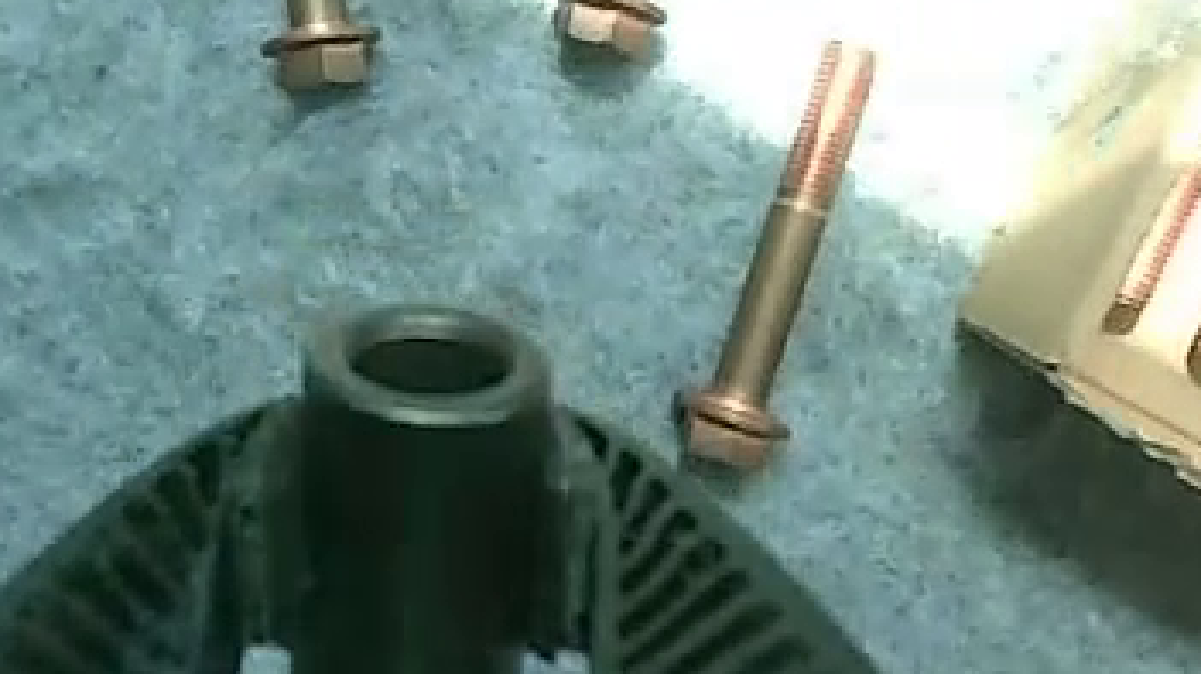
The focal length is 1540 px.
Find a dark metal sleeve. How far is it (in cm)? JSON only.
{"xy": [412, 658], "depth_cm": 11.6}
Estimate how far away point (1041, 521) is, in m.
0.268
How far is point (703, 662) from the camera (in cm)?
9.6
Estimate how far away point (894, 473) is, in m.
0.268
